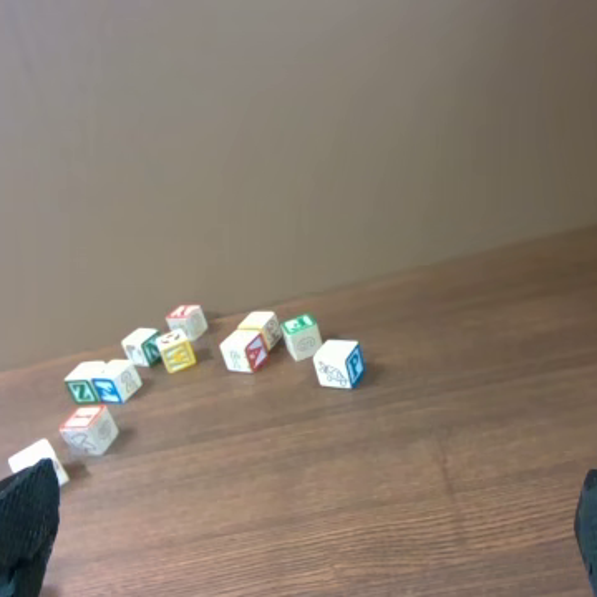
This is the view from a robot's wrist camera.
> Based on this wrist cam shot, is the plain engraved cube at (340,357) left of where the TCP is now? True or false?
False.
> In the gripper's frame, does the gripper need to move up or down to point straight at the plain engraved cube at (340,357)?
In the gripper frame, pointing straight at the plain engraved cube at (340,357) requires the gripper to move down.
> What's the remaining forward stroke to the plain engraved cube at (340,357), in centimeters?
Along the tool axis, the plain engraved cube at (340,357) sits beyond the tool tip by 31.3 cm.
